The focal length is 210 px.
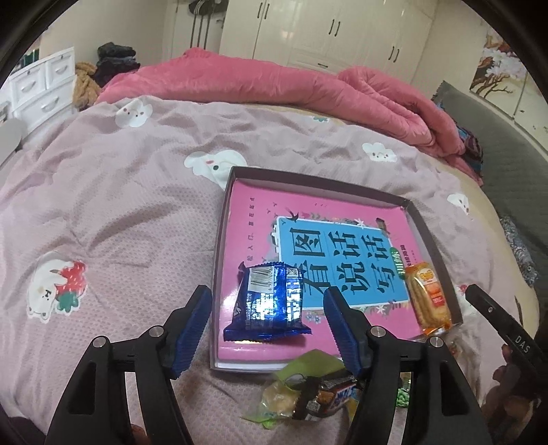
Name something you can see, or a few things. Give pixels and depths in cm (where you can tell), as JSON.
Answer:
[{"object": "blue biscuit packet", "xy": [268, 304], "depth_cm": 16.0}, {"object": "shallow grey box lid", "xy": [220, 219]}, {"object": "bed", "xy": [120, 192], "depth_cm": 21.2}, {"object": "brown chocolate bar", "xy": [329, 397], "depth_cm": 10.5}, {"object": "rolled pink duvet", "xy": [274, 88], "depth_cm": 51.6}]

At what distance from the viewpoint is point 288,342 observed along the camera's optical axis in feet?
0.544

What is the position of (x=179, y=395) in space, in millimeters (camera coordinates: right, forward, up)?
(-67, 112, -119)

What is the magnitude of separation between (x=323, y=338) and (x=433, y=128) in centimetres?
107.5

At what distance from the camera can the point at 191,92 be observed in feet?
1.450

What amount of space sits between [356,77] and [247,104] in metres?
0.561

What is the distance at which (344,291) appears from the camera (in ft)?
0.681

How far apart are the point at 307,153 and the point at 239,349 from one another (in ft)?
1.056

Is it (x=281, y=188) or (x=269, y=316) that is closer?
(x=269, y=316)

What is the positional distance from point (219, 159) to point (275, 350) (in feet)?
0.857

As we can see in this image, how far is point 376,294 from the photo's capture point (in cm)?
21.2

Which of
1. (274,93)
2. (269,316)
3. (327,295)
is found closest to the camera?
(327,295)

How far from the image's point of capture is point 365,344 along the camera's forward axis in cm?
6.8

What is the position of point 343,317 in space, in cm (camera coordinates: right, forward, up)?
(3.3, 8.5, -3.7)

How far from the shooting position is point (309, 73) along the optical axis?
546 millimetres

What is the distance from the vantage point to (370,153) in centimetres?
42.0

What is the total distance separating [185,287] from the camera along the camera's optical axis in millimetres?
176
